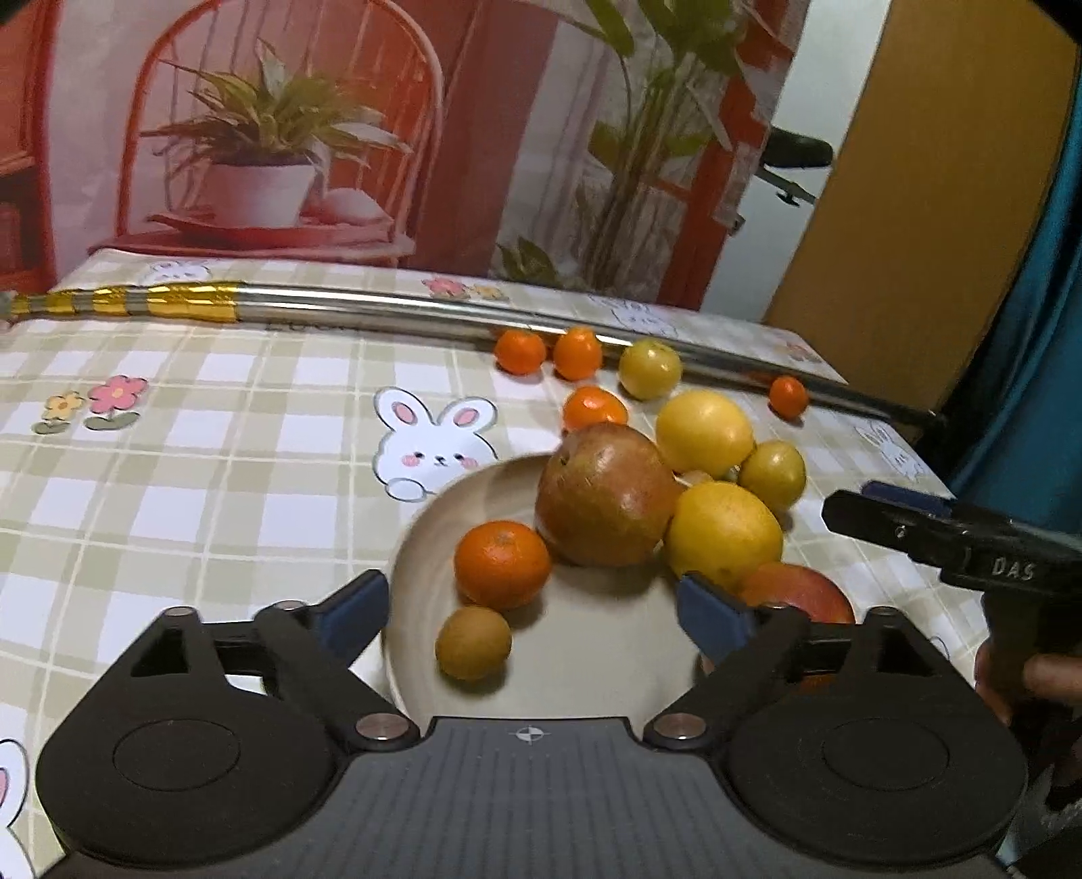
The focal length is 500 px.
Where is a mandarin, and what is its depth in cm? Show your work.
Position in the image: (502, 566)
Edge pixels: (455, 552), (549, 578)
Size in the image = √((549 − 455)² + (578 − 552)²) = 98 px
Physical size ≈ 3.6 cm
Distance = focal length × physical size / size in the image = 500 × 3.6 / 98 = 18.4 cm
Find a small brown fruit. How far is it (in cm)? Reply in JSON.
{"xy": [475, 642], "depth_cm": 15.4}
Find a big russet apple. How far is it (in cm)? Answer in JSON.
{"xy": [606, 493], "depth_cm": 19.4}
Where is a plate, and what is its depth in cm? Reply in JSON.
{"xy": [420, 542], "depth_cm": 18.7}
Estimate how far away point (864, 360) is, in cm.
57.8
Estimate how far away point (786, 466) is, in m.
0.266
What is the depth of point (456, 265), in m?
0.636
